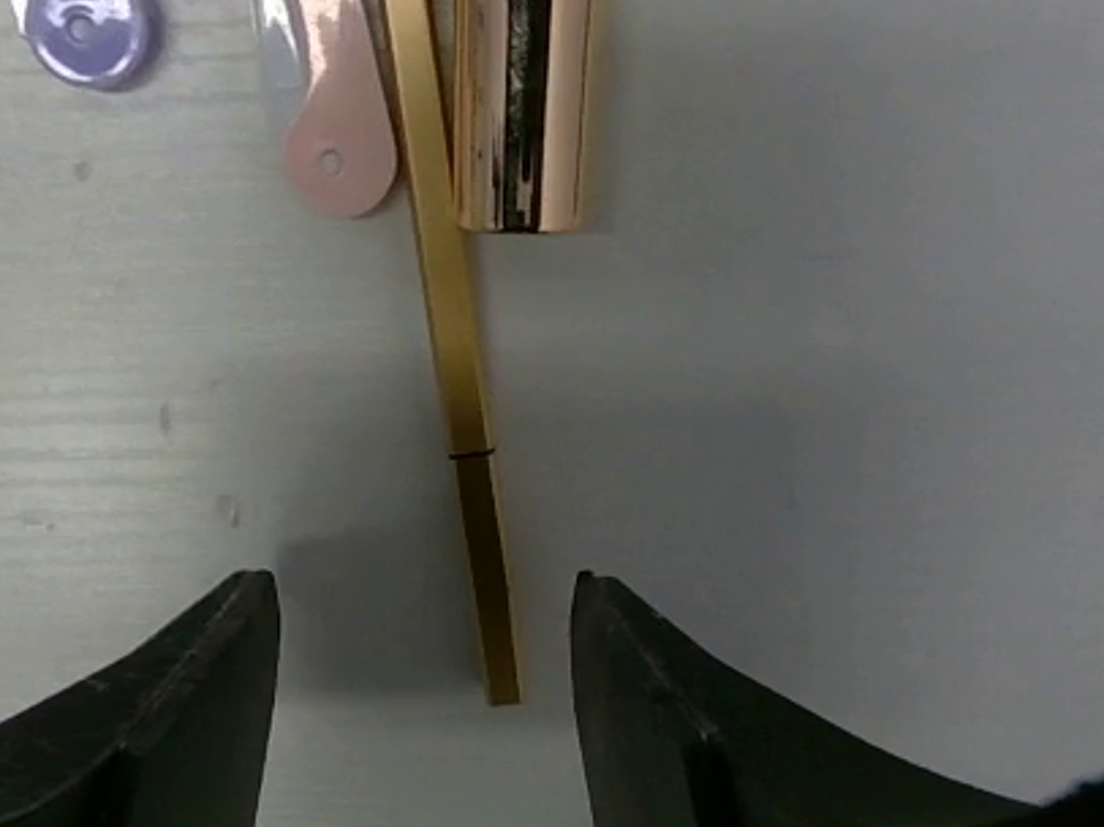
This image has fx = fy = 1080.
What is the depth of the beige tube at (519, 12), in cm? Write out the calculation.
Real span ≈ 1.6 cm
Opposite edges: (457, 9), (598, 17)
Apparent span = √((598 - 457)² + (17 - 9)²) = 141 px
Depth = focal length · real span / apparent span = 1080 · 1.6 / 141 = 12.3 cm
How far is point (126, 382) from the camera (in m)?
0.15
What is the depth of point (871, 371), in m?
0.15
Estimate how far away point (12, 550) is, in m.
0.16
